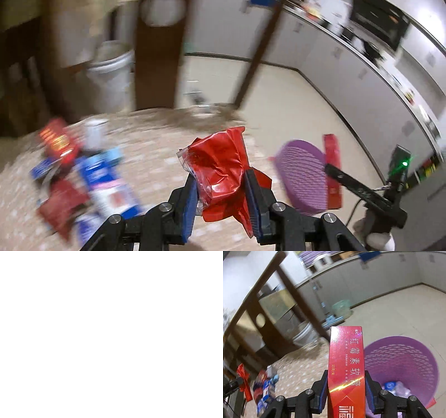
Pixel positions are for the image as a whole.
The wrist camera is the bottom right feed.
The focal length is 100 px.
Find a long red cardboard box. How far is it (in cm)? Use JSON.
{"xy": [346, 381], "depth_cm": 9.3}
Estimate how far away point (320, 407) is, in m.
0.062
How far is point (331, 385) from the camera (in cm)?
9.2
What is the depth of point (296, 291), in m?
0.224
